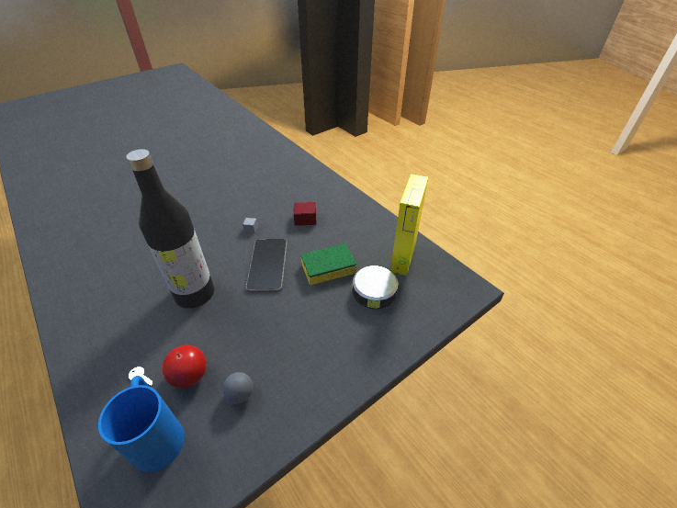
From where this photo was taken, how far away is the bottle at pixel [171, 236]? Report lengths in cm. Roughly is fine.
59 cm
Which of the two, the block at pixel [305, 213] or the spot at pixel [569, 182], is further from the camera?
The spot at pixel [569, 182]
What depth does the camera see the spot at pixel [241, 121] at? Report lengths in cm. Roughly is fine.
125 cm
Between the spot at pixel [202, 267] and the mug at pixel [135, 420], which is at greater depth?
The spot at pixel [202, 267]
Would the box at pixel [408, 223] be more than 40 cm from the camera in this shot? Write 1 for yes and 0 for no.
1
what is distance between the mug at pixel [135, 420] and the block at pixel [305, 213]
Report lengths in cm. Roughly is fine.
50 cm
